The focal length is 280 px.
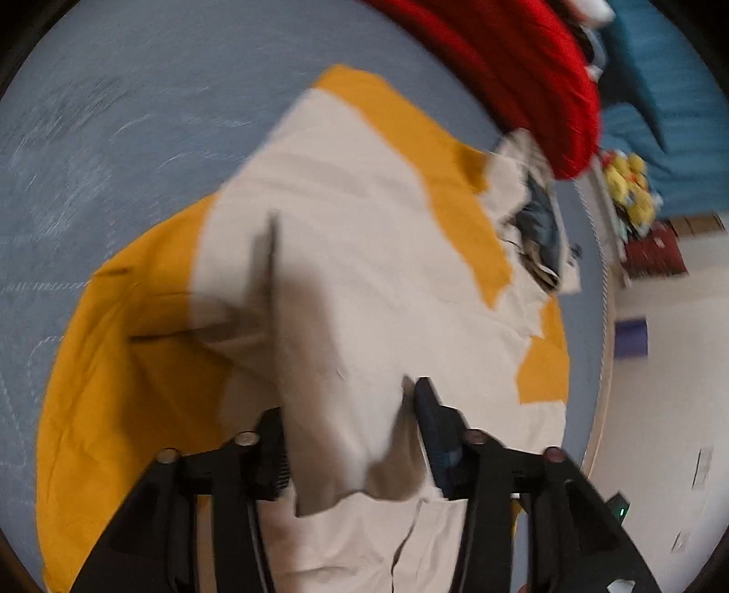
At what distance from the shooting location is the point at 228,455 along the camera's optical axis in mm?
66

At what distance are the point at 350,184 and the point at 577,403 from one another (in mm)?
765

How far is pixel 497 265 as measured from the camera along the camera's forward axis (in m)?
0.268

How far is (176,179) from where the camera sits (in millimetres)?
129

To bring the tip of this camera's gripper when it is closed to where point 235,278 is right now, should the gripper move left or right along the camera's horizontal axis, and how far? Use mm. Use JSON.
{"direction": "left", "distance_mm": 60}

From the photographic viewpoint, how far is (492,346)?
0.257m

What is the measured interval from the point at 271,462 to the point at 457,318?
0.192 m

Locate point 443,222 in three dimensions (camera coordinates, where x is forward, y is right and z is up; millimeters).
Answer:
(224, 68, 73)

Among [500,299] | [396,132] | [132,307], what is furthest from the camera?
[500,299]

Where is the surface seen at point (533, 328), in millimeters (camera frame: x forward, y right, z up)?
(333, 233, -27)

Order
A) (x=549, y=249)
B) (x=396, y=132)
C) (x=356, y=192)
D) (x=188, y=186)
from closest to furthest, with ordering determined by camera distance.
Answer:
(x=188, y=186) → (x=356, y=192) → (x=396, y=132) → (x=549, y=249)

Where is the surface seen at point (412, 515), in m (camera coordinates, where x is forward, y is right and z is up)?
(0.190, 0.042, -0.177)

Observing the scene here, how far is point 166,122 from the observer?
12.1 cm

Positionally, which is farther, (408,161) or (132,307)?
(408,161)

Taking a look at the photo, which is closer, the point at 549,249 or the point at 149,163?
the point at 149,163

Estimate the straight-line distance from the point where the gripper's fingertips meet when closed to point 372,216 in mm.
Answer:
105

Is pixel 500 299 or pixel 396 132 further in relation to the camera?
pixel 500 299

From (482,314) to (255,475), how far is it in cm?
23.7

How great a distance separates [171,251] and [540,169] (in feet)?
1.929

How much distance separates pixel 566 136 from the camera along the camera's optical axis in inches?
13.39

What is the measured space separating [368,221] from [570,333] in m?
0.575

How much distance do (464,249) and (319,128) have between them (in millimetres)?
159

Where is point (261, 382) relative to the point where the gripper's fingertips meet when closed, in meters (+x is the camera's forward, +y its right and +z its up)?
(0.004, -0.052, -0.003)

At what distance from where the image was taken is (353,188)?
17.3 cm

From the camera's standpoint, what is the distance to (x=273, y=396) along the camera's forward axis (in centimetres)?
13.5

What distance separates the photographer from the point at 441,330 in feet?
0.684

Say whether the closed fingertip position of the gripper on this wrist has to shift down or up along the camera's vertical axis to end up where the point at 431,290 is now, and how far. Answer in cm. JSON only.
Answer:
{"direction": "up", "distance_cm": 4.9}
